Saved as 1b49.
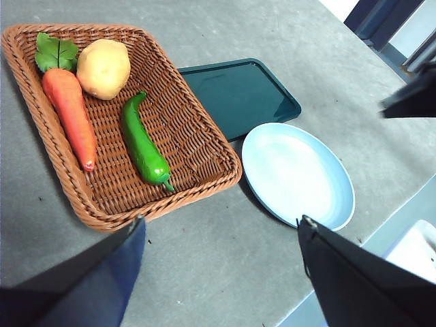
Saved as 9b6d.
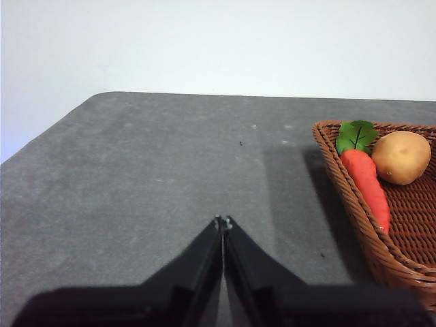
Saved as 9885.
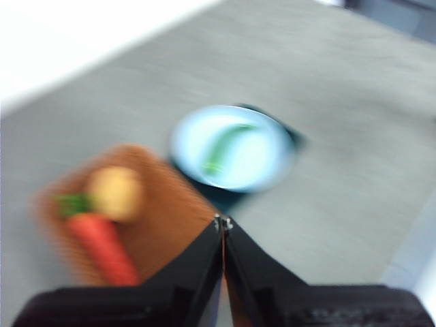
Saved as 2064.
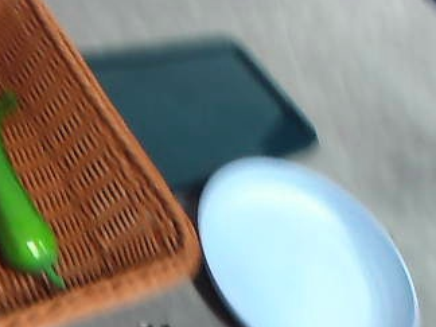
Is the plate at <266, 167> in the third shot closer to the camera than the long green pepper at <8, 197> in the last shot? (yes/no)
No.
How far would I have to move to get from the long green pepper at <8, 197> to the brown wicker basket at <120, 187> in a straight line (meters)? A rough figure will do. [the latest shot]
0.08
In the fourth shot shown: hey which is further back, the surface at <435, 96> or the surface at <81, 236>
surface at <435, 96>
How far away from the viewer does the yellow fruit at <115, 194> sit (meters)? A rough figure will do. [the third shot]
0.47
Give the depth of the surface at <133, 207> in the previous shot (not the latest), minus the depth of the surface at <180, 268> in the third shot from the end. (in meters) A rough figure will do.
0.40
